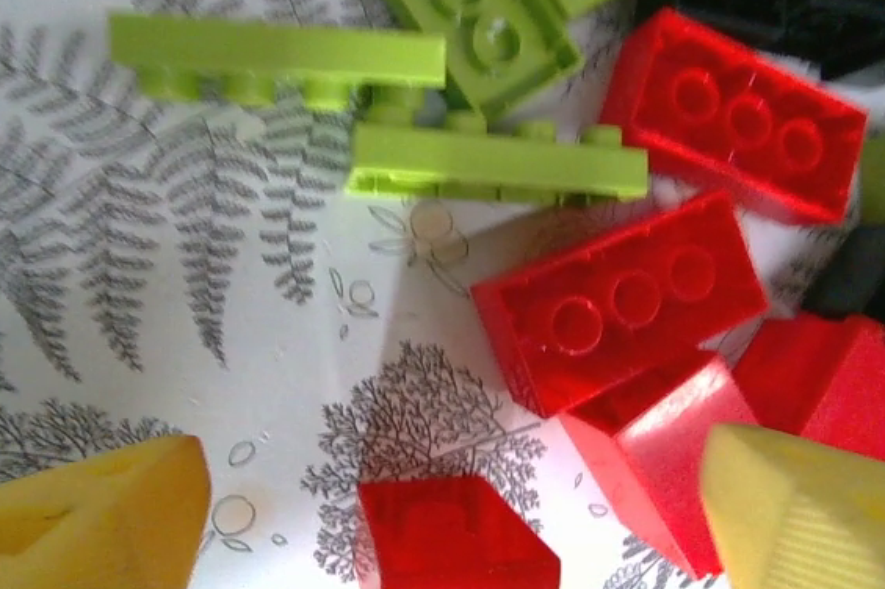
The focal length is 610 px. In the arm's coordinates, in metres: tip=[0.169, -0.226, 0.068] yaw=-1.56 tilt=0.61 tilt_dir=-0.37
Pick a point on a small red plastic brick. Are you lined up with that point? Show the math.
Small red plastic brick: pixel (458, 555)
Spot straight below the gripper: (395, 404)
Error right in the picture ≈ 0.006 m
Error up in the picture ≈ -0.021 m
Picture right, in the arm's axes = (cos(yaw), sin(yaw)) = (cos(-1.56), sin(-1.56)) = (0.011, -1.000)
Picture up, in the arm's axes = (-sin(yaw), cos(yaw)) = (1.000, 0.011)
Move = error right * picture right + error up * picture up = 0.006 * (0.011, -1.000) + (-0.021) * (1.000, 0.011) = (-0.021, -0.006) m
Goal = tip + move = (0.169, -0.226) + (-0.021, -0.006) = (0.148, -0.232) m
Distance to move = sqrt((-0.021)^2 + (-0.006)^2) = 0.022 m
Lined up (within 0.02 m)? 0.022 >= 0.02, so no
